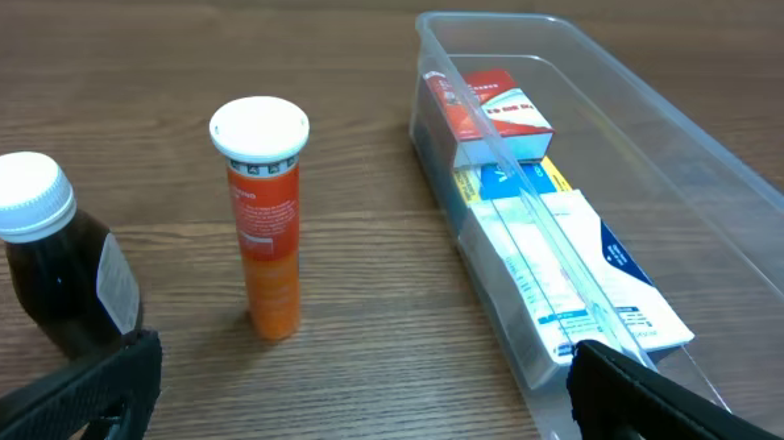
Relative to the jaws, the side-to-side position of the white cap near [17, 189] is 12.1 cm left.
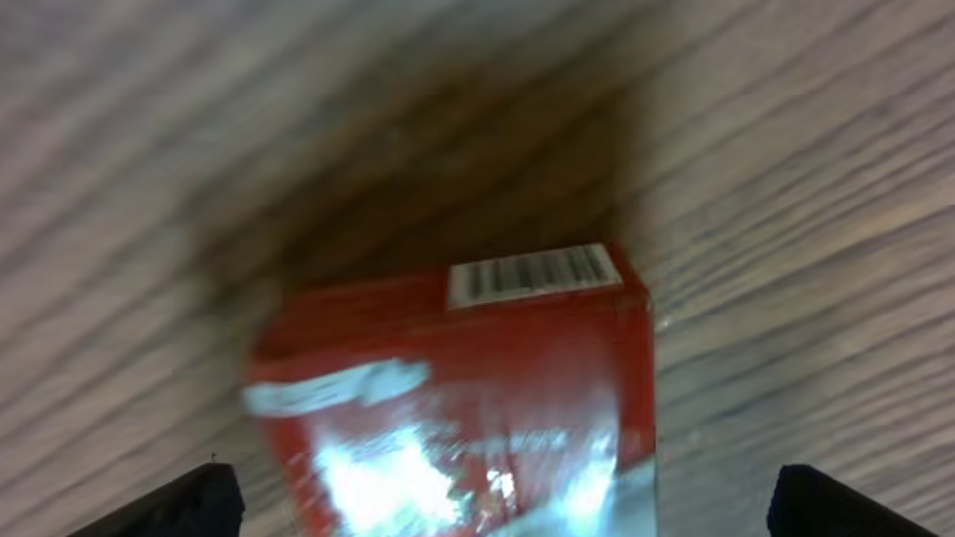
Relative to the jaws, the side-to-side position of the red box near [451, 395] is 0.7 cm left.
